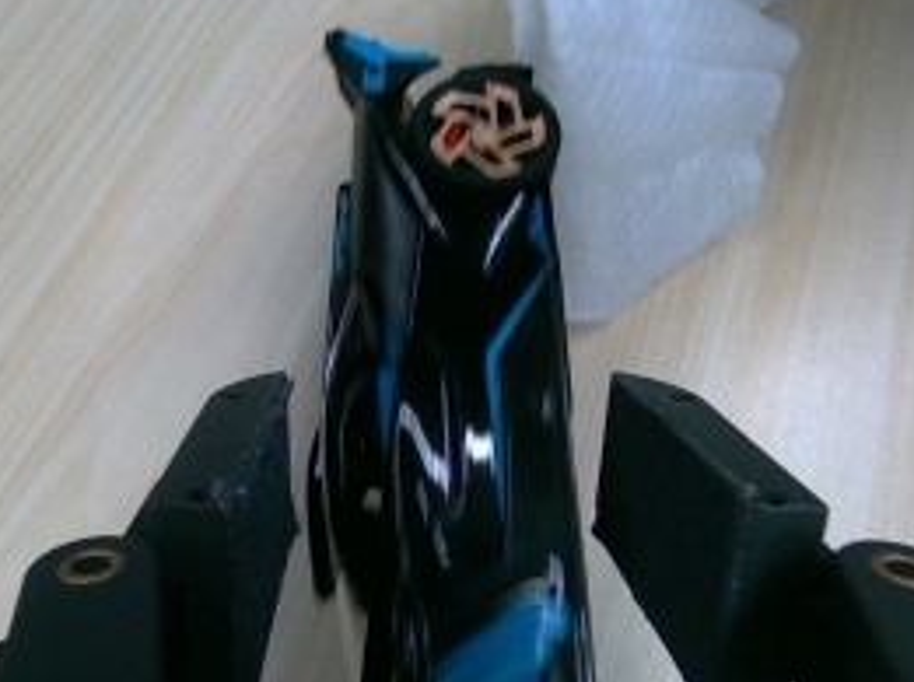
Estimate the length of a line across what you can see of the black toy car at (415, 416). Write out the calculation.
Actual size ≈ 3.0 cm
Edge pixels: (321, 423), (569, 407)
Size in the image = √((569 − 321)² + (423 − 407)²) = 249 px
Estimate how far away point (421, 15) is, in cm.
20.9
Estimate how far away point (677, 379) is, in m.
0.159
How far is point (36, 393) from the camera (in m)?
0.170
